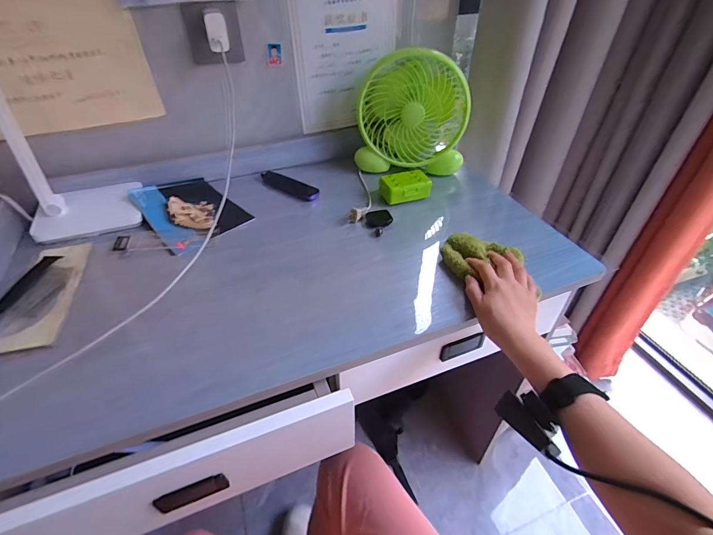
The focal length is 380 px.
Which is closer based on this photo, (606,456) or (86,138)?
(606,456)

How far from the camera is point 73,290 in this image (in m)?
0.525

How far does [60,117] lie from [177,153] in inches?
7.38

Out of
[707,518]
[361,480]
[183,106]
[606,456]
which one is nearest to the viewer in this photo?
[707,518]

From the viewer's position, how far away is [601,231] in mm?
1033

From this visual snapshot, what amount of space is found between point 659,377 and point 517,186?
0.860m

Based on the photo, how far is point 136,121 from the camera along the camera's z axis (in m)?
0.695

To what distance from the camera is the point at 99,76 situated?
0.617 meters

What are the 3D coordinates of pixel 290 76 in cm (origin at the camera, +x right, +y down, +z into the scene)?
(-12.6, -36.8, 72.2)

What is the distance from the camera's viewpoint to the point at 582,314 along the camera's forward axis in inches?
45.85

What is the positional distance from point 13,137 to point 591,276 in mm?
887

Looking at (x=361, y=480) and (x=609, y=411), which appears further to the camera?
(x=361, y=480)

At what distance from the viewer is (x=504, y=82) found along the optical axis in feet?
2.525

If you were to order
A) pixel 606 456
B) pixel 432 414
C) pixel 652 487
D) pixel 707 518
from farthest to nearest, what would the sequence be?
pixel 432 414 → pixel 606 456 → pixel 652 487 → pixel 707 518

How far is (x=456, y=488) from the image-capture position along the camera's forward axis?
39.57 inches

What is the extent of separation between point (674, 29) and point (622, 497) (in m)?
0.945

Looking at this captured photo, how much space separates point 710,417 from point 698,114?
904mm

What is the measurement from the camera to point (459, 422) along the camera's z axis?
1.089 meters

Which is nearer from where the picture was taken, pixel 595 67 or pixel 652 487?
pixel 652 487

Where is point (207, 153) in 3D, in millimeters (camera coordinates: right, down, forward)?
(-305, -234, 767)

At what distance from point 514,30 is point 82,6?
0.723m

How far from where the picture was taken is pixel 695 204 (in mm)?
847

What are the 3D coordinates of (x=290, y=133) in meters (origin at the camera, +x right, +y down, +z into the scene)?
(-0.137, -0.280, 0.785)
